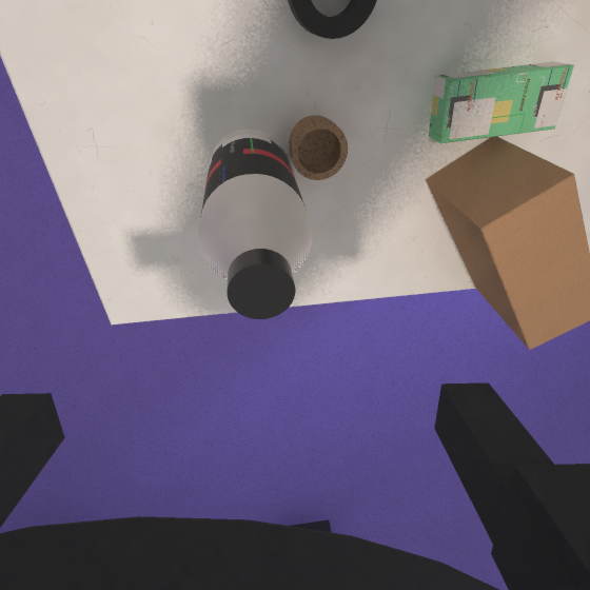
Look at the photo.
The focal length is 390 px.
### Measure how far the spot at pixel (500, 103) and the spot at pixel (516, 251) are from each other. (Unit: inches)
4

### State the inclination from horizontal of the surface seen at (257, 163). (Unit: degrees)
90

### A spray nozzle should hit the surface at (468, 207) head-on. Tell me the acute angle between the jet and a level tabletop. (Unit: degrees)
0

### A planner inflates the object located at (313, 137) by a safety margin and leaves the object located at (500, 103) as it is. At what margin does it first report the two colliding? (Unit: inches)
3

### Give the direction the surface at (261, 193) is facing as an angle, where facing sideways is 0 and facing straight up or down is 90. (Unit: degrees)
29

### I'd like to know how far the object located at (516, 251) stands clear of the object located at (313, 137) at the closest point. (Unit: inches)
3

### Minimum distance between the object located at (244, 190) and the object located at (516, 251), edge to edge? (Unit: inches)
4

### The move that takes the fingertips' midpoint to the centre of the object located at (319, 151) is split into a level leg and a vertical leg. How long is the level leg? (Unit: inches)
2

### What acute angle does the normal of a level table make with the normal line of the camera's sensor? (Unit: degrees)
37

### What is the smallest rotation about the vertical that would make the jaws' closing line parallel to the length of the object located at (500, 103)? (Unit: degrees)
5

